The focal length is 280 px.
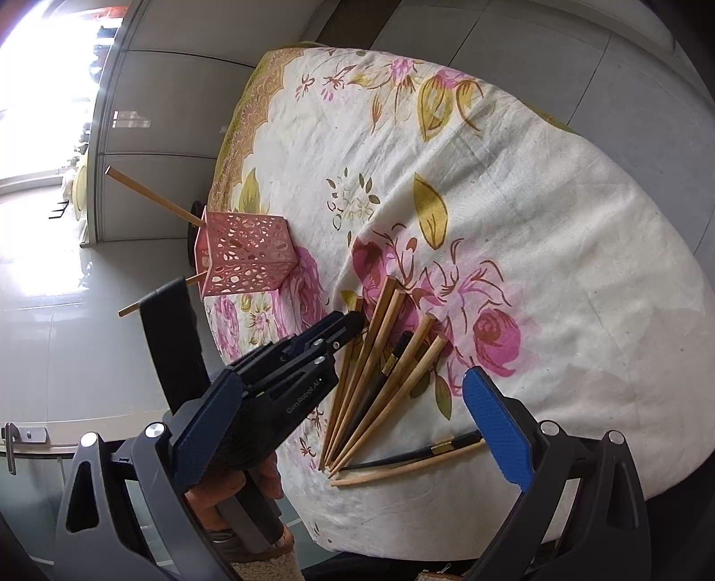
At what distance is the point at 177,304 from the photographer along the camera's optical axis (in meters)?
0.117

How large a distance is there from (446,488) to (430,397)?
0.083m

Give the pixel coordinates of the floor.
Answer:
(67, 335)

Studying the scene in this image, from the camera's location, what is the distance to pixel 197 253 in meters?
0.300

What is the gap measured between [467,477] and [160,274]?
1.149m

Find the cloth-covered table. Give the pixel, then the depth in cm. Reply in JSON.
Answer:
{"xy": [559, 250], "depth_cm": 11.2}

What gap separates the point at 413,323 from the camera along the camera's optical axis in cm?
19.3

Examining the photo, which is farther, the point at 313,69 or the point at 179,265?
the point at 179,265

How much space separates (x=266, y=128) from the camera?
0.356 m

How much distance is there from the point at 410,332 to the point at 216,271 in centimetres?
19.0

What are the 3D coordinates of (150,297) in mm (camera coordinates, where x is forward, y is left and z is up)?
(108, 99, -1)

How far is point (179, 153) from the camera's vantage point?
31.92 inches

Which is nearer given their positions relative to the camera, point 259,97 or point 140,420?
point 259,97

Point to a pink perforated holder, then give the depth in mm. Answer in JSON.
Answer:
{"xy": [246, 255], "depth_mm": 264}

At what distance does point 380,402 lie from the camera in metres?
0.216

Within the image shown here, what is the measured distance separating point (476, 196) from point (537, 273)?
0.058 meters

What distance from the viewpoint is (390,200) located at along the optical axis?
0.621 ft

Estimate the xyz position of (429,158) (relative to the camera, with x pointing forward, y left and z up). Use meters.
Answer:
(0.161, -0.050, 0.091)

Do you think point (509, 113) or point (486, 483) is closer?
point (509, 113)

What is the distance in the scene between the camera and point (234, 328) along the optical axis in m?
0.493
